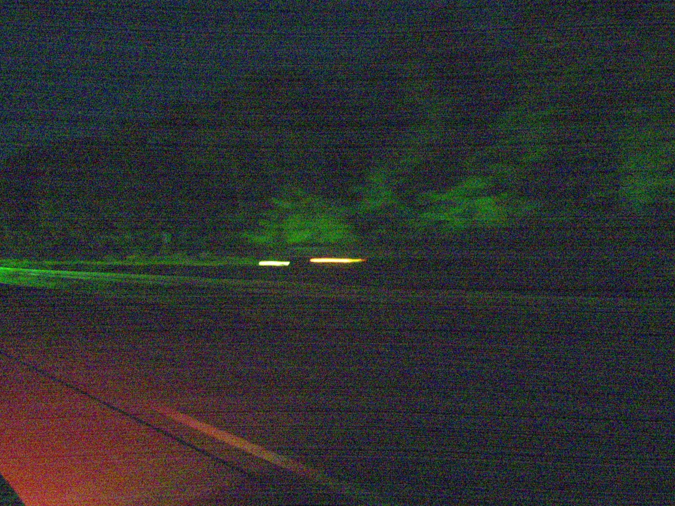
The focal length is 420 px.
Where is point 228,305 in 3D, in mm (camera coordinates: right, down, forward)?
(-2748, 1289, 10398)

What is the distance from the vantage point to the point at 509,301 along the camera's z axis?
683cm

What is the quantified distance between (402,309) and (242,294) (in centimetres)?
446

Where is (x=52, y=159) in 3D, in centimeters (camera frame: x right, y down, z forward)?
(-4066, -1301, 5753)

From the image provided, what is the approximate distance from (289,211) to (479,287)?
30.9 metres

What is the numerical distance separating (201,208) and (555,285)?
50.2 metres

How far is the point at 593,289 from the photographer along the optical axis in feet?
22.3

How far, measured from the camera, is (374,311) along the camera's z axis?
815 centimetres

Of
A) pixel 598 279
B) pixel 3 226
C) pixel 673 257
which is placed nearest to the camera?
pixel 673 257

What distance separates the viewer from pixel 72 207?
51.6m

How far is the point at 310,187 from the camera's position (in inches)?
1506

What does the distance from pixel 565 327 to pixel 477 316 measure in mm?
1228

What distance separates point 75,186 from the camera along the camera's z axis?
51629 millimetres

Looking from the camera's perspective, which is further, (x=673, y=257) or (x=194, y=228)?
(x=194, y=228)

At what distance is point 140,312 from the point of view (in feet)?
35.3

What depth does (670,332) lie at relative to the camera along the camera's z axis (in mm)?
5675

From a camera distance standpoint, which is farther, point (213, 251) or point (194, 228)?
point (194, 228)

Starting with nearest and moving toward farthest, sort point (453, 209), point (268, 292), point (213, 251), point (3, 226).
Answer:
1. point (268, 292)
2. point (453, 209)
3. point (213, 251)
4. point (3, 226)

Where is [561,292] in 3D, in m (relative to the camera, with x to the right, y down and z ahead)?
(3.36, 0.58, 6.57)

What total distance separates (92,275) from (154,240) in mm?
33829

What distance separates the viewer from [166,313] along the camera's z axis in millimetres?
10526

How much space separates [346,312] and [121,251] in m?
53.0

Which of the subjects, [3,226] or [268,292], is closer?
[268,292]
